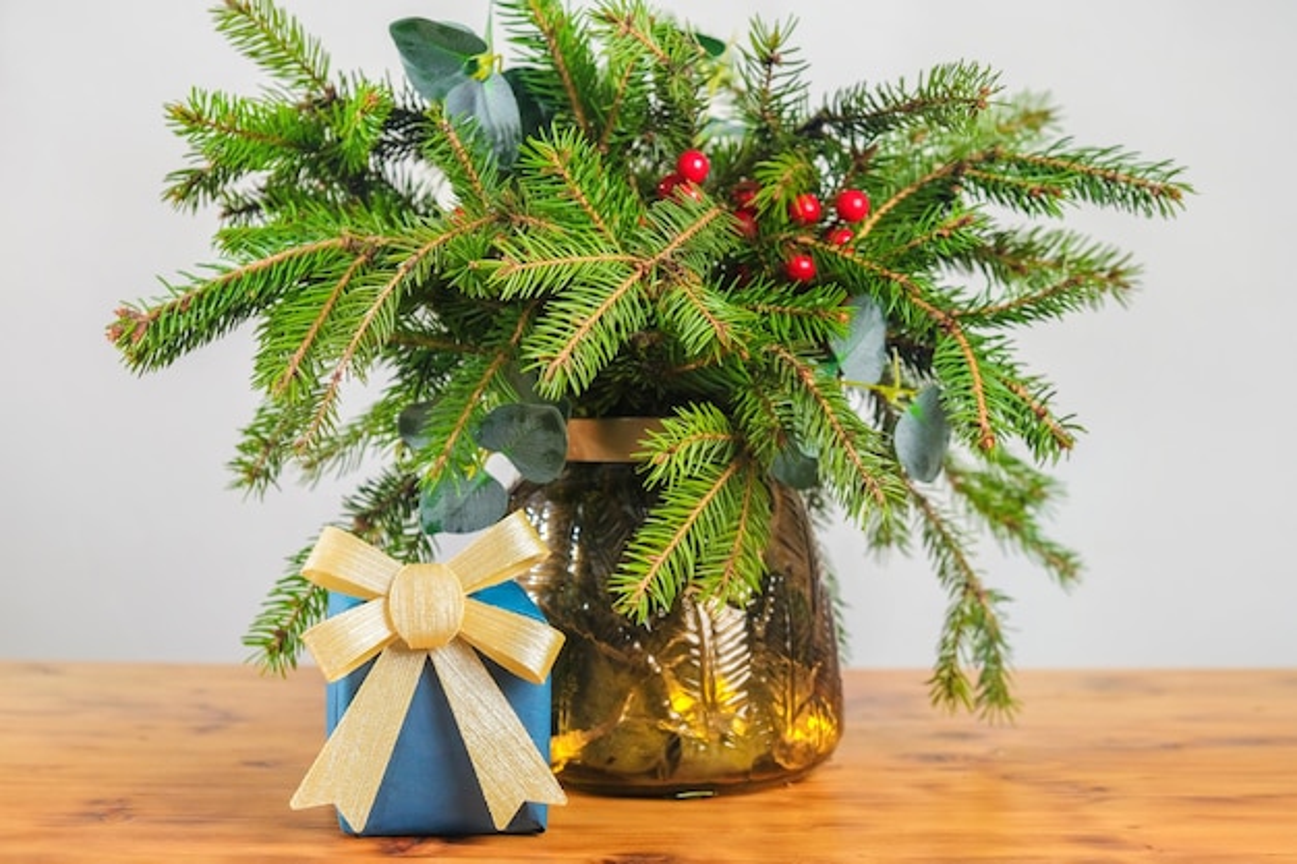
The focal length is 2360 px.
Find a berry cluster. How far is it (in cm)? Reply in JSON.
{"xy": [746, 208], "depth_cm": 88.9}
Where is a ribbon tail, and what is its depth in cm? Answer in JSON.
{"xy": [494, 736], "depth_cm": 81.6}
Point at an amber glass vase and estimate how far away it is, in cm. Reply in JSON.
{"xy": [684, 657], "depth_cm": 88.3}
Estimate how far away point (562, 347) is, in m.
0.806
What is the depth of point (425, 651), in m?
0.822
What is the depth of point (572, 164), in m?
0.844
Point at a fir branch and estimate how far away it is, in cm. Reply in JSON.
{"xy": [214, 305], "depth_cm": 83.2}
